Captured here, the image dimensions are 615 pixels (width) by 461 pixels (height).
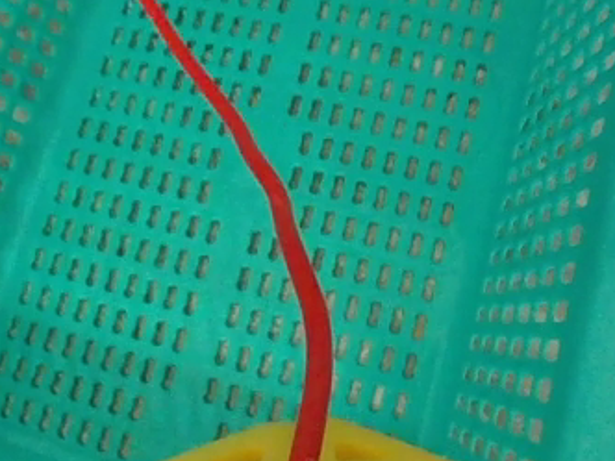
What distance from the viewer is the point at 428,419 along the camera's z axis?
27.4cm

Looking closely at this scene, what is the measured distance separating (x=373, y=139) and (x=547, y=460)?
152 millimetres

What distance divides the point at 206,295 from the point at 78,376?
0.203 ft

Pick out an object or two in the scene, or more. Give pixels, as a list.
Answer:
- red cable (180, 50)

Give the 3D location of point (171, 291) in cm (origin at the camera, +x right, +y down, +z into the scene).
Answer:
(-5.6, 2.5, 29.8)

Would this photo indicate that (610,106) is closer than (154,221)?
Yes

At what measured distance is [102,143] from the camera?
12.31 inches

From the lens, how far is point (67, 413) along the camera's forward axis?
29.4 centimetres

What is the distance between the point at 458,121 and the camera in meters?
0.293

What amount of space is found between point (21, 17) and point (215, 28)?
0.082 meters

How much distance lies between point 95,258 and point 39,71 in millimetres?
87

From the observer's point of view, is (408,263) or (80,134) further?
(80,134)

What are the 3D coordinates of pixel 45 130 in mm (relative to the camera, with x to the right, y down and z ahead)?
(-116, -44, 315)

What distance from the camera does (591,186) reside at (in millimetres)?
195

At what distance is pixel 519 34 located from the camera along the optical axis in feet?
0.973

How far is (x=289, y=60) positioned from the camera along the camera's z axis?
0.308 meters

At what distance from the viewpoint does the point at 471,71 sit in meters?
0.296
